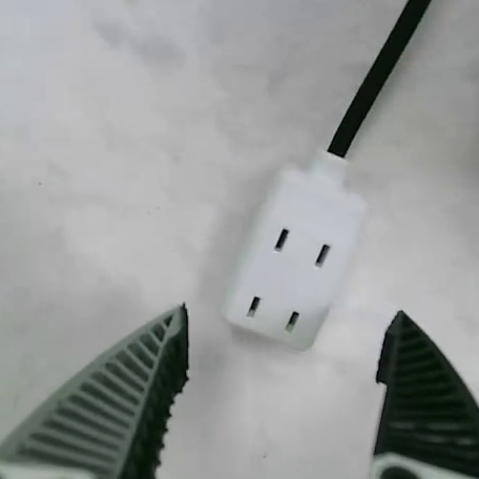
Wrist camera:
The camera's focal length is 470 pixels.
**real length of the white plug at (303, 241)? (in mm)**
It's 62 millimeters long.

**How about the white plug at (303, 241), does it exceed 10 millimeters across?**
Yes.

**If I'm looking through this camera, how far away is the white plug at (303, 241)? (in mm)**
Somewhere near 149 millimeters.

